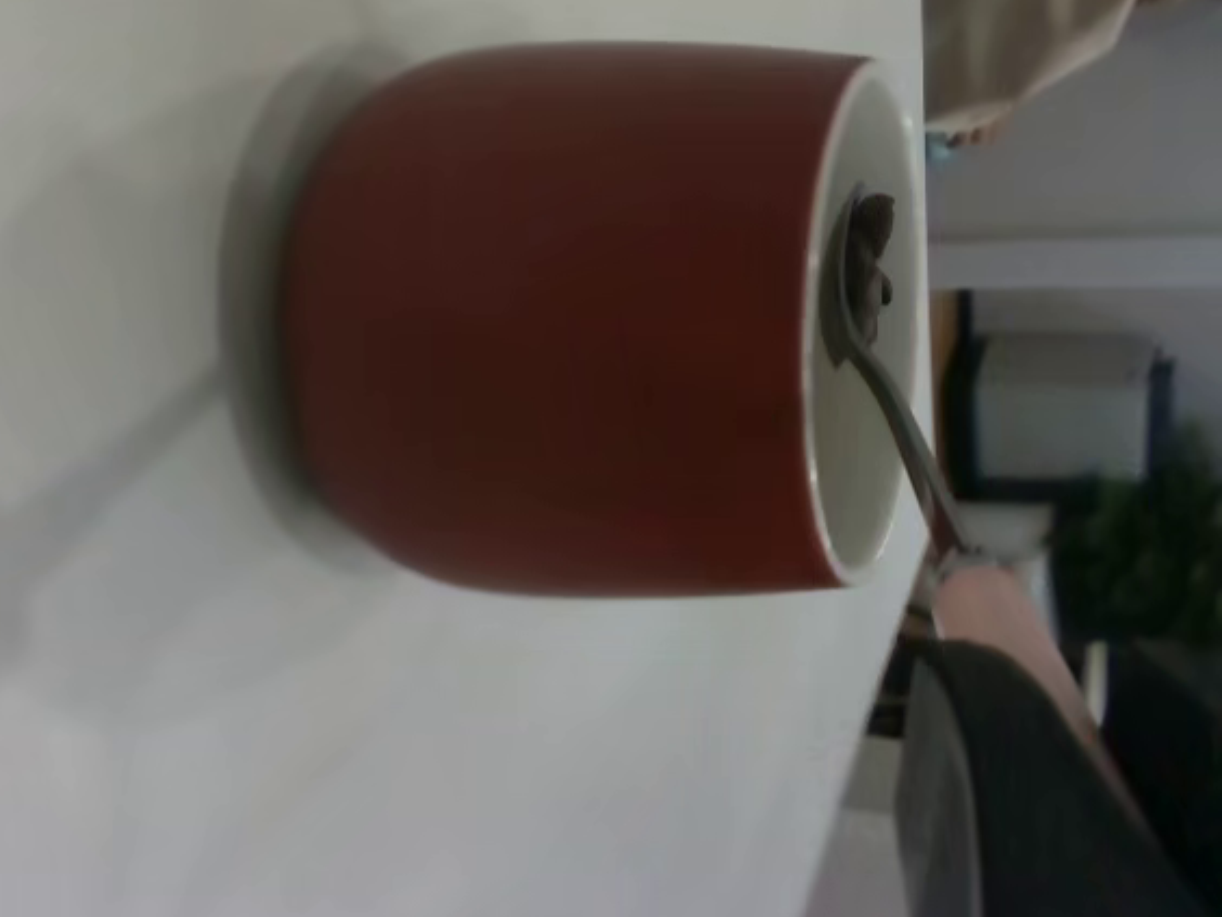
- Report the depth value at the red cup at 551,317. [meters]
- The depth is 0.182m.
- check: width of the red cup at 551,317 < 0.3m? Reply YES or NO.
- YES
